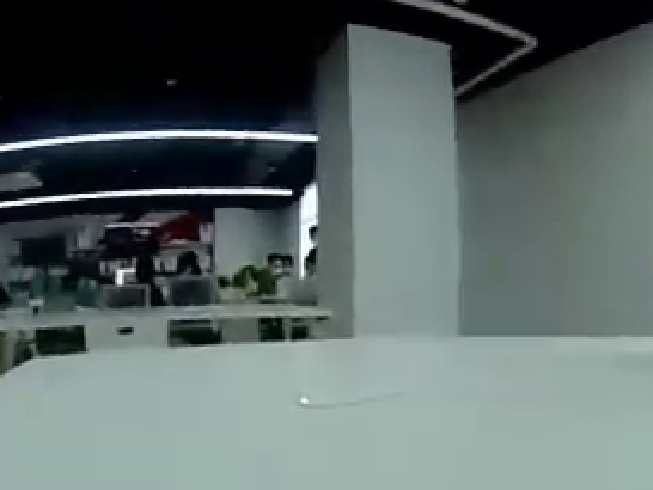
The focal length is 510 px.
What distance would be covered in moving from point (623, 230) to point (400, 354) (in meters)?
2.312

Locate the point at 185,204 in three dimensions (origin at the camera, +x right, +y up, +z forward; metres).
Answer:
(-1.477, 0.475, 5.268)

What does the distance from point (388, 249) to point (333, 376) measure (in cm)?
232.2

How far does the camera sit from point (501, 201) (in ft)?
11.778

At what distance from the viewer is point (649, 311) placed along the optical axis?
7.646 ft

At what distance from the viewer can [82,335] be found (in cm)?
227.5

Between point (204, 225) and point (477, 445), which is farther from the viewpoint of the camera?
point (204, 225)

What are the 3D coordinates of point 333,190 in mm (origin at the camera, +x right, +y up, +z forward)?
(46, 353, 3224)

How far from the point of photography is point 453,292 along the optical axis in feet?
10.001

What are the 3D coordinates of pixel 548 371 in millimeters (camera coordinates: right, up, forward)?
(348, -179, 717)

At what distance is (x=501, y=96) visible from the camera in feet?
11.958

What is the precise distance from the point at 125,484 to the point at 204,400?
245mm

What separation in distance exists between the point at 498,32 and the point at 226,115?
8.335 ft

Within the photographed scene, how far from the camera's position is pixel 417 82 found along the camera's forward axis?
3182 millimetres

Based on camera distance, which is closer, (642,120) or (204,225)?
(642,120)

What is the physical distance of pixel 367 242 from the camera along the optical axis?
9.599 ft

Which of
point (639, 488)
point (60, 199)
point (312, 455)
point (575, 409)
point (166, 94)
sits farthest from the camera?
point (60, 199)

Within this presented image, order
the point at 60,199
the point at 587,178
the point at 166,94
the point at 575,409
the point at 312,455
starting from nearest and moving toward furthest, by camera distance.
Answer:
the point at 312,455
the point at 575,409
the point at 587,178
the point at 166,94
the point at 60,199

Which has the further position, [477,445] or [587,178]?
[587,178]

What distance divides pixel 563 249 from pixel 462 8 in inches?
64.63

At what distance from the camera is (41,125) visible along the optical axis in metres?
4.194

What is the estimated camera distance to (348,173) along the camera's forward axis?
3038mm

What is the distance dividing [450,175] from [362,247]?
0.779 meters
